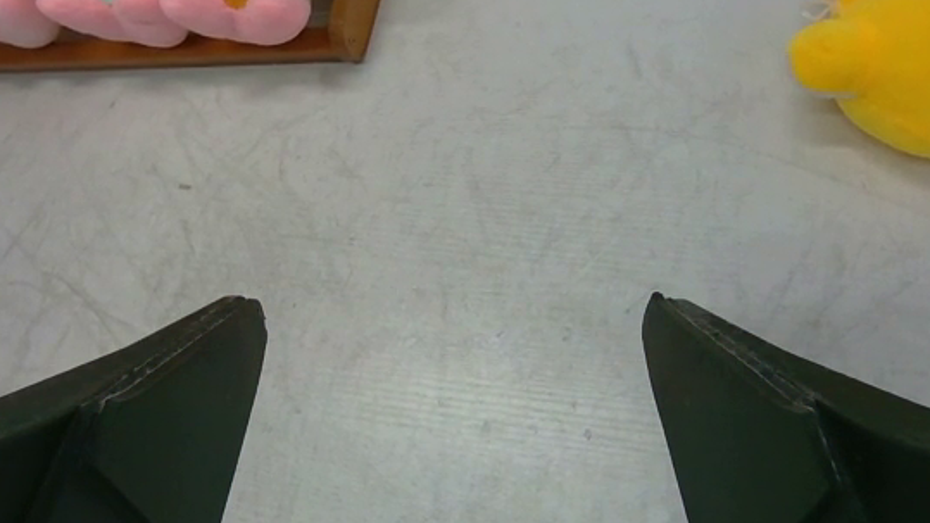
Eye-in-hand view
If the robot grabbed at the view's centre and missed the yellow toy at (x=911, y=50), which way should the next attempt move, left or right? right
A puck slides from the yellow toy horizontally toward the left border of the image. Will it go over the image's central vertical line? yes
